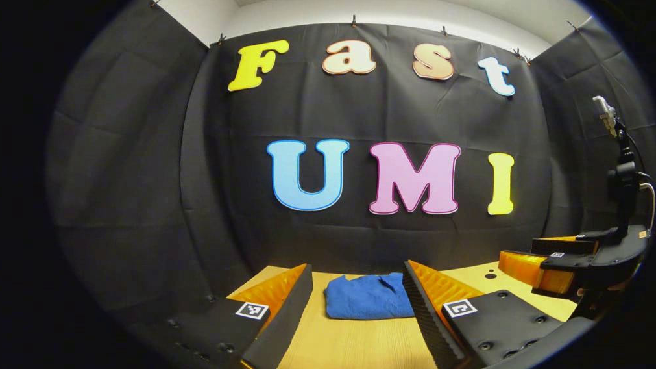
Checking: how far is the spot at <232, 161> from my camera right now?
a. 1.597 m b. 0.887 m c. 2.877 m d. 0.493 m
b
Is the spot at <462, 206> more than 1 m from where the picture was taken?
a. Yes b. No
b
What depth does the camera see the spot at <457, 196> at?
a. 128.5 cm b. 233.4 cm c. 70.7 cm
c
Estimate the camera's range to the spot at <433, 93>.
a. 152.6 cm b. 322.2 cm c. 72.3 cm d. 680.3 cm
c
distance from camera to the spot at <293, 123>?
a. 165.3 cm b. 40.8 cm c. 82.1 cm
c
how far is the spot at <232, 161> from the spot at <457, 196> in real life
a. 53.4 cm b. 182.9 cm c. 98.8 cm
c
